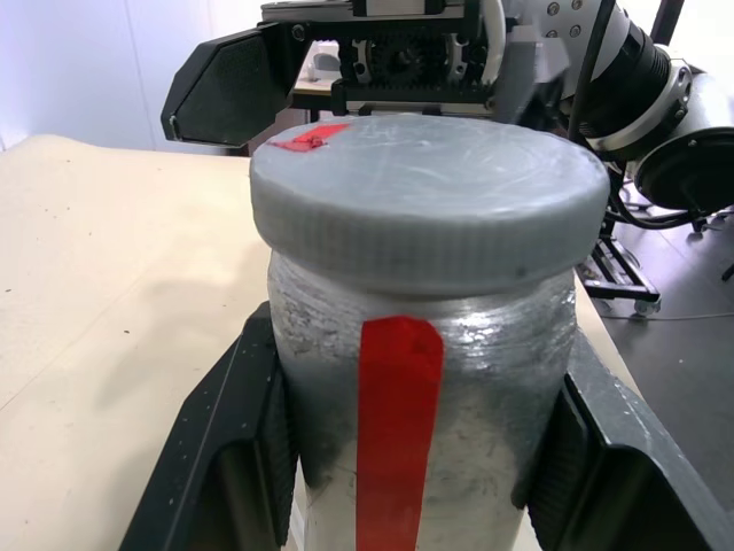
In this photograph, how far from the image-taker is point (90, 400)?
0.264m

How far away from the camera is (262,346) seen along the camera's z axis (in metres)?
0.071

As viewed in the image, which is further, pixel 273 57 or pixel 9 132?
pixel 9 132

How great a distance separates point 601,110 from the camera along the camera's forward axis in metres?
0.242

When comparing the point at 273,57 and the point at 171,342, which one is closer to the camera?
the point at 273,57

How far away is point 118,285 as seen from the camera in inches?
14.41

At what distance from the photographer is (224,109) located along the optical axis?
0.121m

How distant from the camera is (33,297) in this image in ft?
1.140

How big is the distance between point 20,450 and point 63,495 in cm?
4.3

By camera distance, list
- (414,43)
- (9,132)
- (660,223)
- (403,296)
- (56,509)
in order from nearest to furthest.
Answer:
(403,296)
(414,43)
(56,509)
(660,223)
(9,132)

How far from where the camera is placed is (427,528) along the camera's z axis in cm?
6.7

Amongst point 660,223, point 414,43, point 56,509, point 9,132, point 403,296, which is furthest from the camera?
point 9,132

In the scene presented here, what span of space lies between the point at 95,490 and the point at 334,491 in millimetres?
205

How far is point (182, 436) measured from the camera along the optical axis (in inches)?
2.34

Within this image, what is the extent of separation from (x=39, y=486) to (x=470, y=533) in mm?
236

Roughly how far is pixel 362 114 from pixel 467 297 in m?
0.115

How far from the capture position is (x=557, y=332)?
61 millimetres

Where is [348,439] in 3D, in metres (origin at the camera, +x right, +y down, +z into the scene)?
(-0.003, 0.023, 0.063)

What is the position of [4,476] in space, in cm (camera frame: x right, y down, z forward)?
(-17.8, 9.8, 21.9)

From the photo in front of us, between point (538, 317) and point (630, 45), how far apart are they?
0.230 meters

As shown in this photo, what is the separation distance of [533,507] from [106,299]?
0.361m

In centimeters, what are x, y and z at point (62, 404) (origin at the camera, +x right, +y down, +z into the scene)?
(-17.7, 7.4, 26.0)

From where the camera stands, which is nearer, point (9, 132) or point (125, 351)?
point (125, 351)
